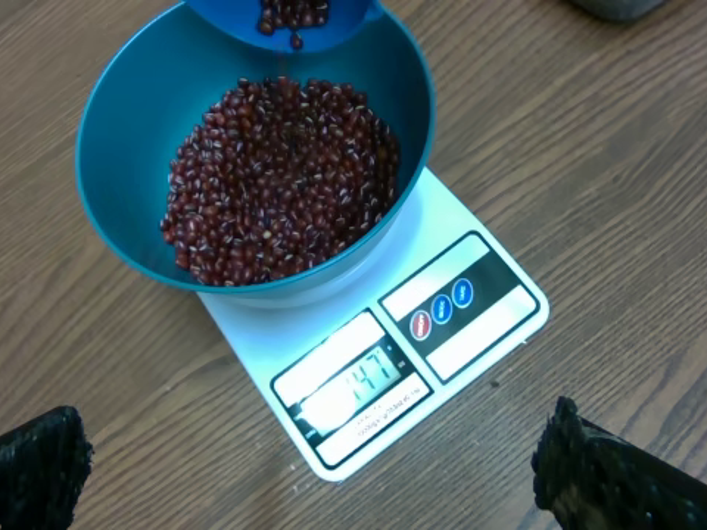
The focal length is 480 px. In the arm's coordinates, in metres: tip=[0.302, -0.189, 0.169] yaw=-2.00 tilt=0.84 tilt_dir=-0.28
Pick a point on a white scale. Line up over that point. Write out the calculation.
White scale: pixel (360, 355)
Spot straight below the gripper: (370, 447)
Gap right in the image: about -0.004 m
Gap up in the image: about 0.045 m
Image right, in the arm's axes = (cos(yaw), sin(yaw)) = (cos(-2.00), sin(-2.00)) = (-0.416, -0.909)
Image up, in the arm's axes = (-sin(yaw), cos(yaw)) = (0.909, -0.416)
Move = gap right * image right + gap up * image up = -0.004 * (-0.416, -0.909) + 0.045 * (0.909, -0.416) = (0.043, -0.015) m
Target = tip + move = (0.302, -0.189) + (0.043, -0.015) = (0.345, -0.204) m
Distance to move = sqrt(0.043^2 + (-0.015)^2) = 0.046 m
Lined up already (within 0.02 m)? 0.046 >= 0.02, so no
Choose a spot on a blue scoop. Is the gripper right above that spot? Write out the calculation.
Blue scoop: pixel (239, 24)
Spot straight below the gripper: (370, 447)
Gap right in the image: about -0.059 m
Gap up in the image: about 0.207 m
Image right, in the arm's axes = (cos(yaw), sin(yaw)) = (cos(-2.00), sin(-2.00)) = (-0.416, -0.909)
Image up, in the arm's axes = (-sin(yaw), cos(yaw)) = (0.909, -0.416)
Move = gap right * image right + gap up * image up = -0.059 * (-0.416, -0.909) + 0.207 * (0.909, -0.416) = (0.213, -0.032) m
Target = tip + move = (0.302, -0.189) + (0.213, -0.032) = (0.515, -0.221) m
Distance to move = sqrt(0.213^2 + (-0.032)^2) = 0.215 m
Lined up (within 0.02 m)? 0.215 >= 0.02, so no
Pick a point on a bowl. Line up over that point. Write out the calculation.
Bowl: pixel (180, 64)
Spot straight below the gripper: (370, 447)
Gap right in the image: about -0.095 m
Gap up in the image: about 0.195 m
Image right, in the arm's axes = (cos(yaw), sin(yaw)) = (cos(-2.00), sin(-2.00)) = (-0.416, -0.909)
Image up, in the arm's axes = (-sin(yaw), cos(yaw)) = (0.909, -0.416)
Move = gap right * image right + gap up * image up = -0.095 * (-0.416, -0.909) + 0.195 * (0.909, -0.416) = (0.217, 0.005) m
Target = tip + move = (0.302, -0.189) + (0.217, 0.005) = (0.519, -0.184) m
Distance to move = sqrt(0.217^2 + 0.005^2) = 0.217 m
Lined up already (within 0.02 m)? 0.217 >= 0.02, so no
